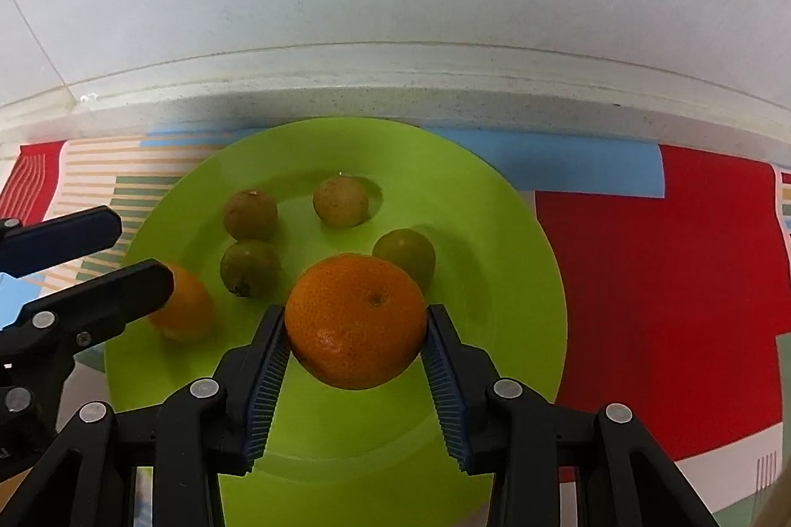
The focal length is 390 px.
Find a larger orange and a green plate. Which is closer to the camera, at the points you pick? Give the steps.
Larger orange: pixel (354, 311), depth: about 10.2 cm
Green plate: pixel (354, 476), depth: about 12.6 cm
Depths: 10.2 < 12.6
Closer: larger orange
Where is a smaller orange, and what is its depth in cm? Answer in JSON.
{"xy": [186, 316], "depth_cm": 15.5}
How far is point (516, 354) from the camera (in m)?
0.140
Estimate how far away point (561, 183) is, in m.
0.193
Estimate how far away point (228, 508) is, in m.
0.115
